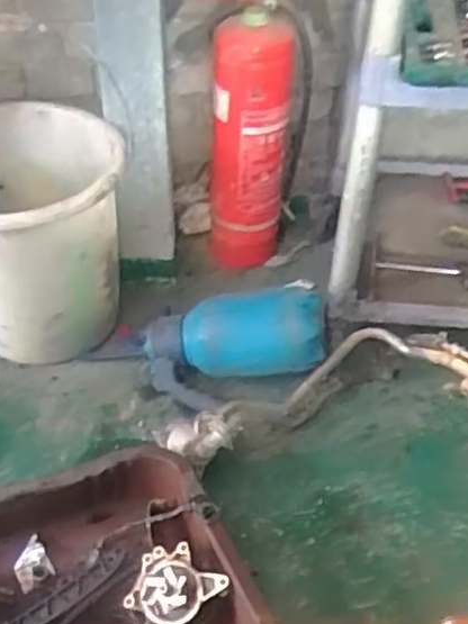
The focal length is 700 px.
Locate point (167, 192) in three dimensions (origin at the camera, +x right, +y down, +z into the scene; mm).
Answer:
(-112, -181, 1206)

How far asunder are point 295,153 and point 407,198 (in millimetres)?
374

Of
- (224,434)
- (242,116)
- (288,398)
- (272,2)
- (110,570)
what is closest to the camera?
(110,570)

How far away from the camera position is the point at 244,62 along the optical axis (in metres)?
1.294

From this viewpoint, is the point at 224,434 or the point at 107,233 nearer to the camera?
the point at 224,434

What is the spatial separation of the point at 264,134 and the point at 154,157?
0.901 ft

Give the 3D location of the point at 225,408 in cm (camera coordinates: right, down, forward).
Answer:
(-1.3, 14.1, 98.9)

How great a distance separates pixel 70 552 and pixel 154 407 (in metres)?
0.282

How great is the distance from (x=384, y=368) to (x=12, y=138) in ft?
2.157

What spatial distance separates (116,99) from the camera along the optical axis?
1.133 m

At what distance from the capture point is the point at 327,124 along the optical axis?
1.336m

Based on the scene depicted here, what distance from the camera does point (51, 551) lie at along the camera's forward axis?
87.0 cm

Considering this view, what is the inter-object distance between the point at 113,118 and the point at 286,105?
1.112 feet

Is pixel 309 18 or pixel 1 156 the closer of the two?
pixel 1 156

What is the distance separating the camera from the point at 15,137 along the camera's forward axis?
112.4cm

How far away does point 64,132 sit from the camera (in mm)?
1103

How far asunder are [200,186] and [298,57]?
10.66 inches

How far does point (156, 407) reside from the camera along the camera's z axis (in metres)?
1.080

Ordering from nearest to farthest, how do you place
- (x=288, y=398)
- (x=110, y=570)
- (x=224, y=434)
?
(x=110, y=570) < (x=224, y=434) < (x=288, y=398)

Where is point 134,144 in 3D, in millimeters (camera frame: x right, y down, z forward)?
(-156, -244, 1154)

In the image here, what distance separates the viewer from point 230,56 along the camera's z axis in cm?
129.1

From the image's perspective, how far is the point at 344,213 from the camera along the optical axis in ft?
3.486
